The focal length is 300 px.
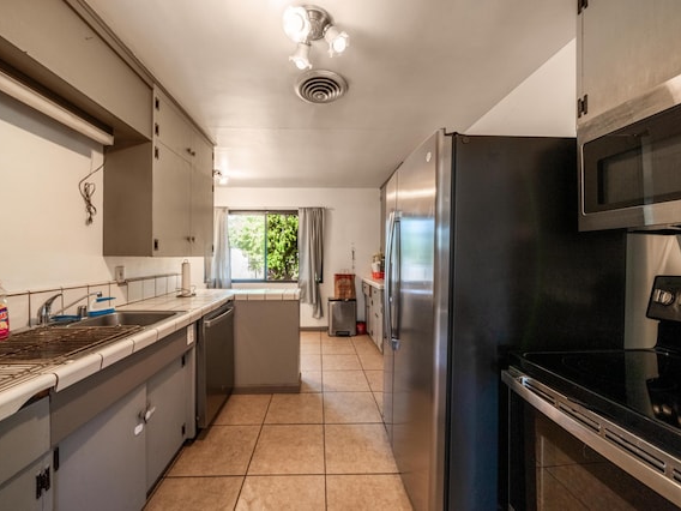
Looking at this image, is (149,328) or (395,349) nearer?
(149,328)

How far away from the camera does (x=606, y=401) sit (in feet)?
2.46

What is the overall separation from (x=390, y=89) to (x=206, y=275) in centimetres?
407

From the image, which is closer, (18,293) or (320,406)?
(18,293)

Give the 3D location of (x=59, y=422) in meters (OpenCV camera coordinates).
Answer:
(-0.87, 0.52, 0.93)

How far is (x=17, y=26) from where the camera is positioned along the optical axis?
3.56ft

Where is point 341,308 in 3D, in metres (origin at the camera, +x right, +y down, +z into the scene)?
(0.01, 0.84, 4.78)

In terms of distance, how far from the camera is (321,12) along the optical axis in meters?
1.34

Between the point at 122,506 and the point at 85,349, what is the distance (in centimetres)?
74

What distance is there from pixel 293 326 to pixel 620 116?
7.89ft

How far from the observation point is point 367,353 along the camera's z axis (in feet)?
13.0

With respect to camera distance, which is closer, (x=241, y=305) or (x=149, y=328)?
(x=149, y=328)

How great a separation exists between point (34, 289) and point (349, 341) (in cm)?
365

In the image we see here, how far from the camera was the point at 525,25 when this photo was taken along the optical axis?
142 centimetres

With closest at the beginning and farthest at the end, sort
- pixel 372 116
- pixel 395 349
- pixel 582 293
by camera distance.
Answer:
pixel 582 293 → pixel 395 349 → pixel 372 116

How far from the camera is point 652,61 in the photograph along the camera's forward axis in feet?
2.87

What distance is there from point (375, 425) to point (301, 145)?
103 inches

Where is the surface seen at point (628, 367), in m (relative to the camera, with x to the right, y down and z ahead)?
(0.92, 0.36, 0.98)

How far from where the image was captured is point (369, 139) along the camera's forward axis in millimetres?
2920

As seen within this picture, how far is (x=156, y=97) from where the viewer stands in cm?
197

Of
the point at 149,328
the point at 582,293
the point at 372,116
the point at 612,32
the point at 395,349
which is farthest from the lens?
the point at 372,116

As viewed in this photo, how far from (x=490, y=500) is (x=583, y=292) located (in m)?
0.90

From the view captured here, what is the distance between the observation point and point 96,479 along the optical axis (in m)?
1.11
